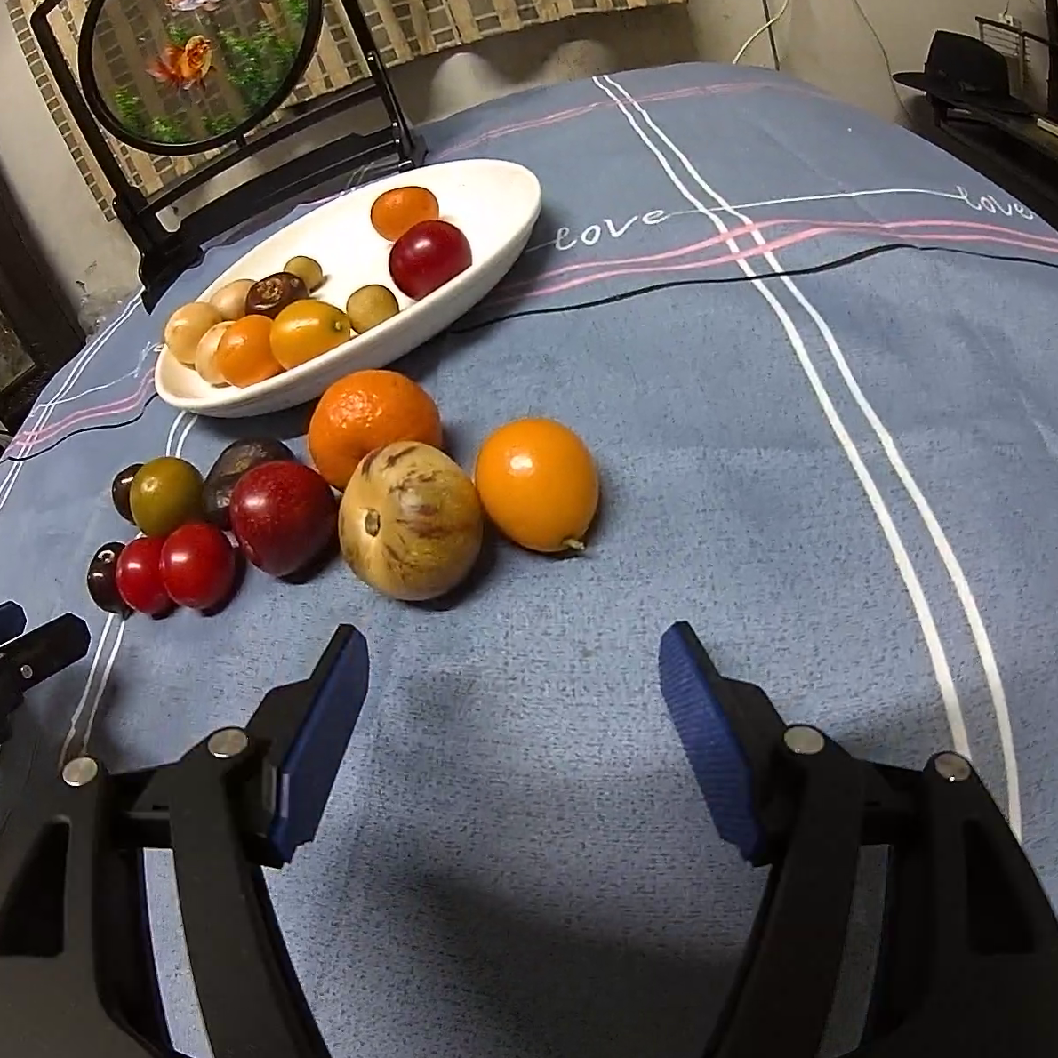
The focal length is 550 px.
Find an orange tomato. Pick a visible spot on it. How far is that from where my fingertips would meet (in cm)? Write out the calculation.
Where the fingertips would meet: at (522, 645), depth ≈ 12.9 cm
Orange tomato: at (536, 477), depth ≈ 14.3 cm
Ahead = object depth - fingertip depth = 14.3 - 12.9 = 1.4 cm
Right of the fingertips ≈ 0.4 cm
Down from the fingertips ≈ -4.1 cm
Total distance = sqrt(ahead^2 + right^2 + down^2) = sqrt(1.4^2 + 0.4^2 + (-4.1)^2) = 4.4 cm
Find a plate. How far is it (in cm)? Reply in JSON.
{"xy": [487, 196], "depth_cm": 31.3}
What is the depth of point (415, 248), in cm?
23.5
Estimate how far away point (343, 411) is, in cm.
16.8
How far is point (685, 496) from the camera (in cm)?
15.6
